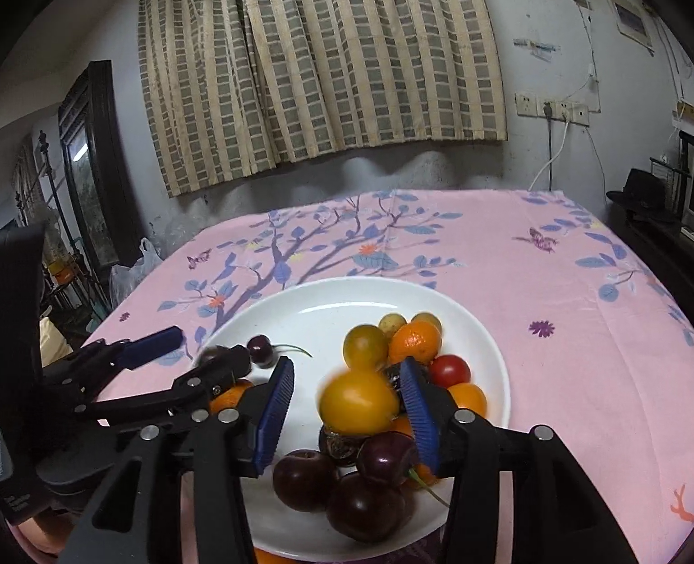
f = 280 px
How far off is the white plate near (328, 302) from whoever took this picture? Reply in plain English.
The camera is separated from the white plate near (328, 302) by 11.4 inches.
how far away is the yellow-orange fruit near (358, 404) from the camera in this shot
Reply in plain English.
The distance between the lens and the yellow-orange fruit near (358, 404) is 5.4 inches.
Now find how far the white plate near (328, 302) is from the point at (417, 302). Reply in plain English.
The estimated distance from the white plate near (328, 302) to the point at (417, 302) is 3.6 inches.
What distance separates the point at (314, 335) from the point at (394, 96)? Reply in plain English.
The distance separating the point at (314, 335) and the point at (394, 96) is roughly 33.1 inches.
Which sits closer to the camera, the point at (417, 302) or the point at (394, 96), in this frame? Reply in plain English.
Of the point at (417, 302) and the point at (394, 96), nearest the camera position is the point at (417, 302).
